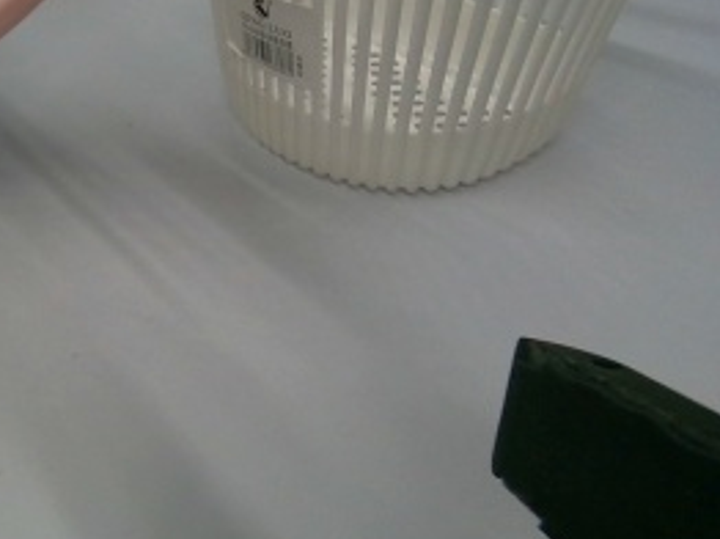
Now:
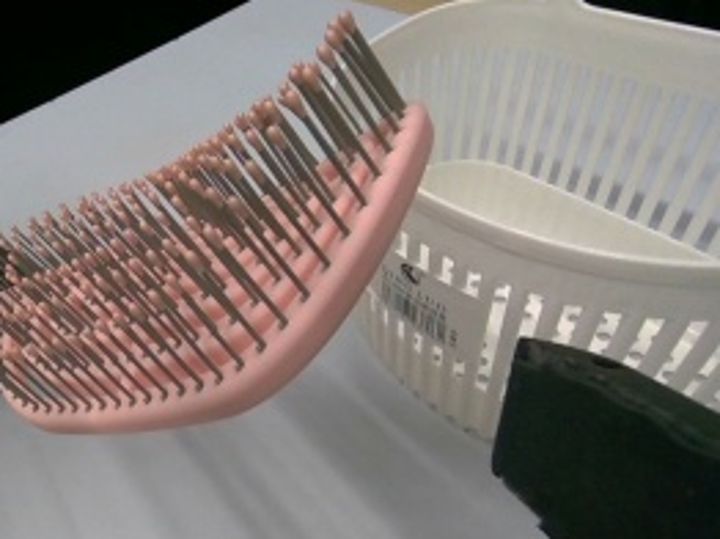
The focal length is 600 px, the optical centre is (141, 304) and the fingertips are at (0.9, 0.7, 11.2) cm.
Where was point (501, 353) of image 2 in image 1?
[338, 62]
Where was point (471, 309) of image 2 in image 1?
[308, 22]
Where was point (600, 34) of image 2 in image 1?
out of view
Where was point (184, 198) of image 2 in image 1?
out of view
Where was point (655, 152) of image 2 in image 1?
out of view
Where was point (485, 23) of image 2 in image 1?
out of view
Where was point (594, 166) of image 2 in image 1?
out of view
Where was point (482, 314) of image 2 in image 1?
[318, 24]
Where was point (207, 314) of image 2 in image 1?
out of view
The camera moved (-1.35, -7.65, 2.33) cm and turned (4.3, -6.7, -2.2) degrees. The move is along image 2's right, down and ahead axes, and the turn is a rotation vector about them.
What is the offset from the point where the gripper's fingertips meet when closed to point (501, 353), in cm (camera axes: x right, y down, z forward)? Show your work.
Same point in image 1: (338, 62)
Lens distortion: small
Corrected for the turn = (338, 62) rotated by (-4.3, 6.7, 2.2) degrees = (421, 112)
Parallax in y = 112 - 353 = -241 px
Pixels from centre = 112 - 304 = -192 px
Depth = (focal length × move down - pixels from centre × move ahead) / parallax = (600 × (-7.65) - (-192) × 2.33) / (-241) = (-4590 - (-447.36)) / (-241) = -4142.64 / (-241) = 17.2 cm
Right of the camera = (x - centre x) × depth / focal length = (501 - 141) × 17.2 / 600 = 10.3 cm
Down from the camera = (y - centre y) × depth / focal length = (353 - 304) × 17.2 / 600 = 1.4 cm
From the fingertips = (right, down, depth) - fingertips = (10.3, 1.4, 17.2) - (0.9, 0.7, 11.2) = (9.4, 0.7, 6.0) cm
Between the fingers? no
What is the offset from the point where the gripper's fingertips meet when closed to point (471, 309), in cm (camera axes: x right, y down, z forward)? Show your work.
Same point in image 1: (308, 22)
Lens distortion: small
Corrected for the turn = (308, 22) rotated by (-4.3, 6.7, 2.2) degrees = (390, 73)
Parallax in y = 73 - 309 = -236 px
Pixels from centre = 73 - 304 = -231 px
Depth = (focal length × move down - pixels from centre × move ahead) / parallax = (600 × (-7.65) - (-231) × 2.33) / (-236) = (-4590 - (-538.23)) / (-236) = -4051.77 / (-236) = 17.2 cm
Right of the camera = (x - centre x) × depth / focal length = (471 - 141) × 17.2 / 600 = 9.5 cm
Down from the camera = (y - centre y) × depth / focal length = (309 - 304) × 17.2 / 600 = 0.1 cm
From the fingertips = (right, down, depth) - fingertips = (9.5, 0.1, 17.2) - (0.9, 0.7, 11.2) = (8.6, -0.6, 6.0) cm
Between the fingers? no
